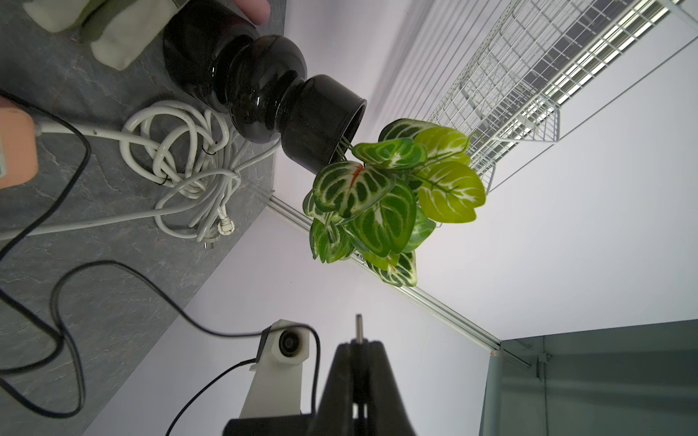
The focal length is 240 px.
[request] Checking: how far is the plant pot at (264, 91) from the surface at (531, 181), in cm? Just the number.
[reply] 42.2
[request] How far does the plant pot at (264, 91) lie from the point of view of this shot, in cm? Just the number.
[reply] 22.5
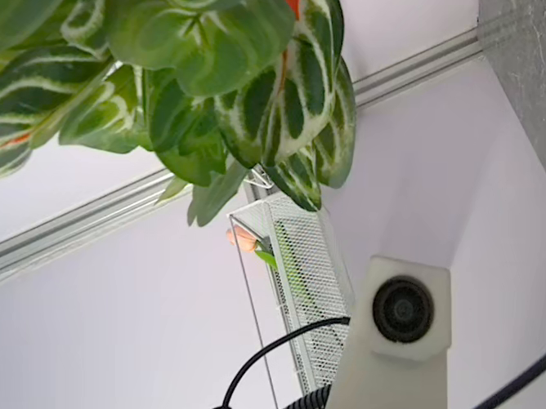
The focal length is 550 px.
[request] Checking: how far is the surface at (446, 58) from the surface at (533, 331), in cm? Just the number.
[reply] 37.6
[request] How far does the surface at (284, 367) lie from the point of view of this shot, in cm? Just the number.
[reply] 76.7
